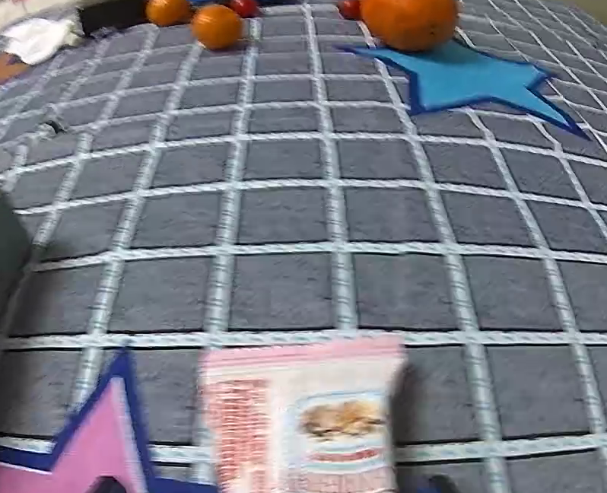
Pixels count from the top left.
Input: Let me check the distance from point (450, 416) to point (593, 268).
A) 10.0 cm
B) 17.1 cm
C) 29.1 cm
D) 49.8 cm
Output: A) 10.0 cm
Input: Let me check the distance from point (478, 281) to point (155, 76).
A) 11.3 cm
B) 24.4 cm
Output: B) 24.4 cm
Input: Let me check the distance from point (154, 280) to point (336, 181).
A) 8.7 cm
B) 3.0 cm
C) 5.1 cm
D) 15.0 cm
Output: A) 8.7 cm
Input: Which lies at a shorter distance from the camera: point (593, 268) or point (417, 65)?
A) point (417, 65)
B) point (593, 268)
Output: B) point (593, 268)
